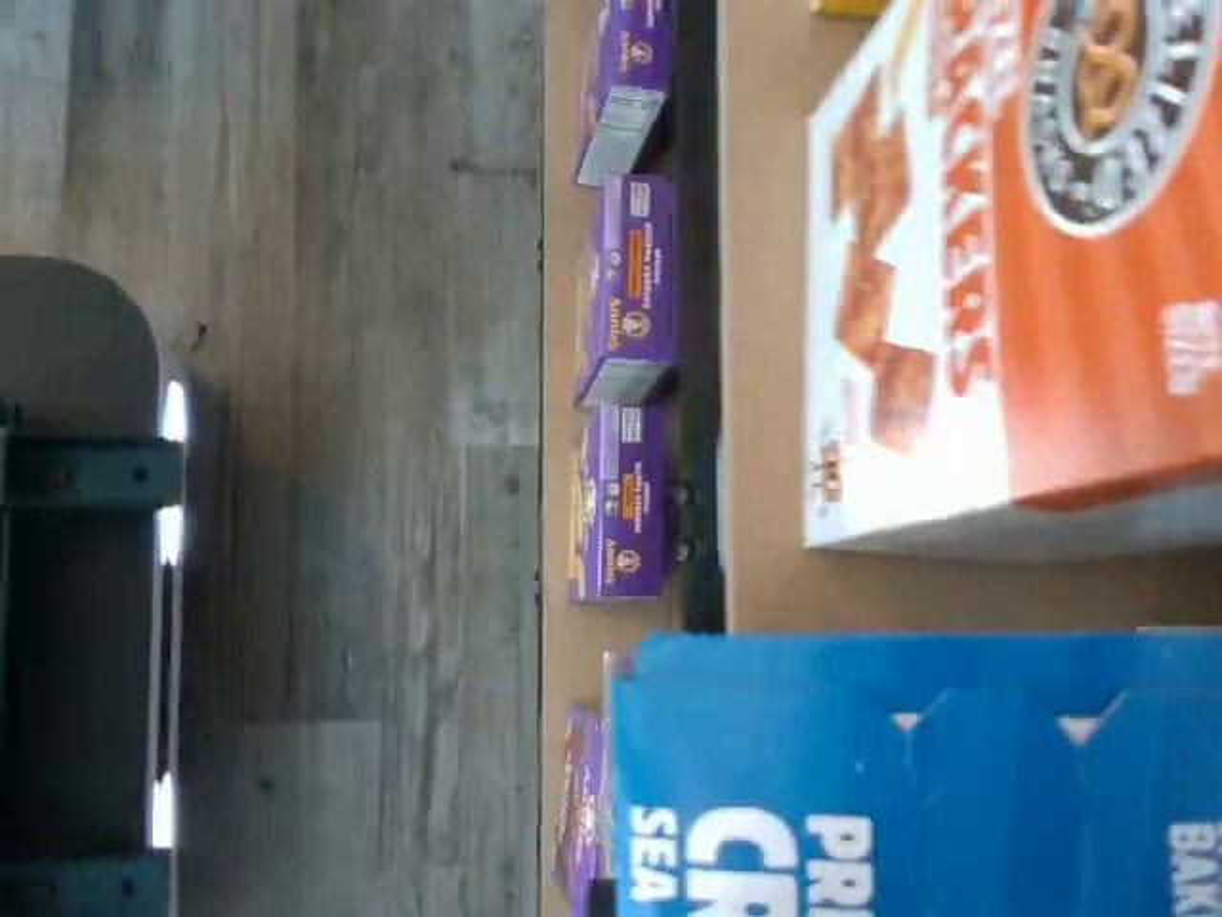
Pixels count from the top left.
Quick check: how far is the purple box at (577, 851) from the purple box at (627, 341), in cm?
36.7cm
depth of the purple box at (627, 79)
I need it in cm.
84.9cm
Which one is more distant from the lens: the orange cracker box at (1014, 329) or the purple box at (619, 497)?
the purple box
